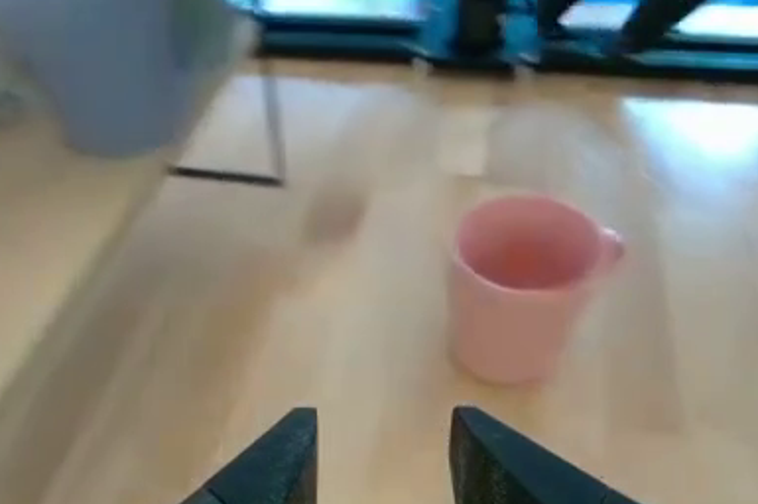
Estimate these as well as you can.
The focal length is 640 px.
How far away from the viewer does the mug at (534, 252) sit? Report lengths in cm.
40.2 cm.
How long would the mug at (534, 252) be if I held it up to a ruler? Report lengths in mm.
118 mm.
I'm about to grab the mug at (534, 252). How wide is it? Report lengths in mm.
83 mm.
